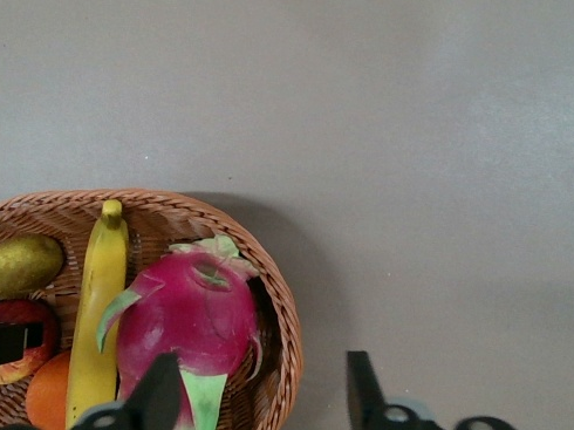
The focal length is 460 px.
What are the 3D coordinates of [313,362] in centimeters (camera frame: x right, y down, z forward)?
(2.4, 13.4, 41.3)

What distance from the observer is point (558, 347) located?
1.215 ft

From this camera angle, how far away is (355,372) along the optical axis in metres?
0.140

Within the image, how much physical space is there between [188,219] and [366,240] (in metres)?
0.152

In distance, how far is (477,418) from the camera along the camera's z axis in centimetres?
10.9

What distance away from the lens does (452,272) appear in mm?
382

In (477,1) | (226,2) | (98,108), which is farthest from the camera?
(98,108)

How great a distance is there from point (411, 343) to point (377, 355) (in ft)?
0.103

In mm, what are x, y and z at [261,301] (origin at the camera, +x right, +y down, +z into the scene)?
(-21, 71, 375)

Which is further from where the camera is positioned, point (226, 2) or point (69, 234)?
point (69, 234)

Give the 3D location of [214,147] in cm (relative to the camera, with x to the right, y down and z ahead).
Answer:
(-6.6, -6.2, 41.4)

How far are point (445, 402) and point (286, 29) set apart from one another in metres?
0.353

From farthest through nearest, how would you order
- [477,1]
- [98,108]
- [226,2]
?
[98,108]
[226,2]
[477,1]

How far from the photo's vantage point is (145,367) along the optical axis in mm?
309

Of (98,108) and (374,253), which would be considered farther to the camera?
(98,108)

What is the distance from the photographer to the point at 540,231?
1.199ft

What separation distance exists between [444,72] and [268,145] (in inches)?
6.32

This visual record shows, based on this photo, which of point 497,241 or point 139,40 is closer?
point 497,241

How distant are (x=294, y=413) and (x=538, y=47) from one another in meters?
0.377

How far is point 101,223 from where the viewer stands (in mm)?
364

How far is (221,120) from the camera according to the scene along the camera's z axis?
1.347ft

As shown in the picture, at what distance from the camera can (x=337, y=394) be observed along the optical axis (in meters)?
0.411

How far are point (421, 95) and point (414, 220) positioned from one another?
105mm
